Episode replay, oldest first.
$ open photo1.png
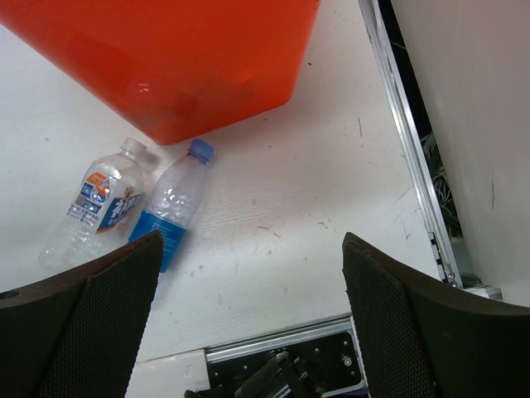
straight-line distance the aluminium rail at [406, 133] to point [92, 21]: 0.440 m
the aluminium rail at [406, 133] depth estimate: 0.499 m
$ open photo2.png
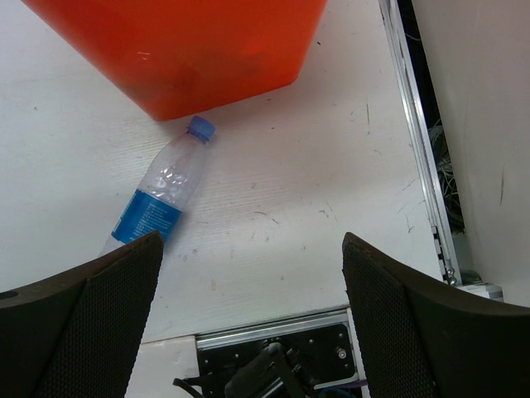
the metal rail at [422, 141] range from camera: 0.482 m
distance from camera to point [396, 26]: 0.501 m
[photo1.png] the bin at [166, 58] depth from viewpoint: 0.276 m
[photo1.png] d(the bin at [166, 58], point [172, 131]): 0.170 m
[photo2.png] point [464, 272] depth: 0.477 m
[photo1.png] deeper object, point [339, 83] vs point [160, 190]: Point [339, 83]
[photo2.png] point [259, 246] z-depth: 0.443 m
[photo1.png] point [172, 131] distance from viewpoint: 0.439 m
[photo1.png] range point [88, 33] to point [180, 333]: 0.373 m
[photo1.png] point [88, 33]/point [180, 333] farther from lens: Point [180, 333]
